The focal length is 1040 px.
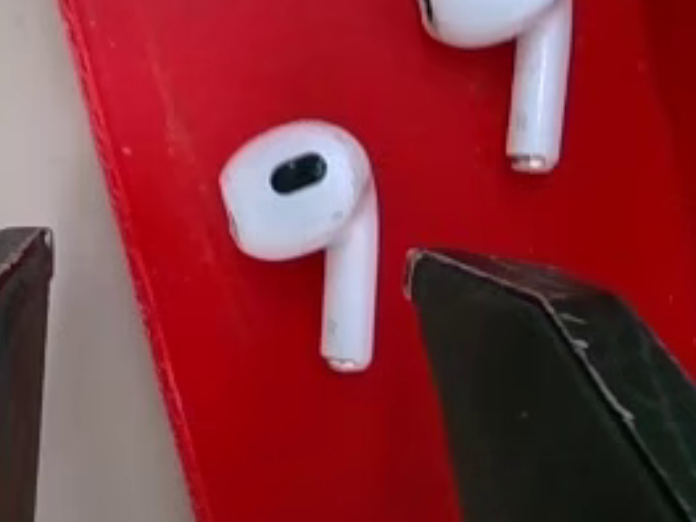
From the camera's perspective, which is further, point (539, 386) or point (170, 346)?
point (170, 346)

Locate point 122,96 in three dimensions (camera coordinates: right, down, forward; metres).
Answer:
(-0.028, -0.020, 0.126)

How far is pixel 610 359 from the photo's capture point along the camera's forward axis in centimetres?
7.6

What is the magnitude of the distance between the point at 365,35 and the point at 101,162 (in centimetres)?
3.7

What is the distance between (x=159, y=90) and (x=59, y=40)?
0.014 meters

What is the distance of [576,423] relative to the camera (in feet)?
0.248

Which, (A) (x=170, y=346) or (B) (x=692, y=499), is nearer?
(B) (x=692, y=499)

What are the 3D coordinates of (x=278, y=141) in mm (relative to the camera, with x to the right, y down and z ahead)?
(-8, -14, 124)

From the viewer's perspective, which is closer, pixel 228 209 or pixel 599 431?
pixel 599 431

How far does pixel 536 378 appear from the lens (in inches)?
3.16

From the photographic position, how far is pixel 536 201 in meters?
0.140

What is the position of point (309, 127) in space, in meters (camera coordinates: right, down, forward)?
(-0.005, -0.016, 0.126)

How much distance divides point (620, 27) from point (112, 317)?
0.075 metres

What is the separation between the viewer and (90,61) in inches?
4.86

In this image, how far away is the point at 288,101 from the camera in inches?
5.13

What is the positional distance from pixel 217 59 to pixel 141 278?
29 mm

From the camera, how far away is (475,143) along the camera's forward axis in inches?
5.40

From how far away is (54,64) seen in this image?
0.408 feet

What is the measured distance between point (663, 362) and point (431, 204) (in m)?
0.062

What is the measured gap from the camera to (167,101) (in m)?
0.127
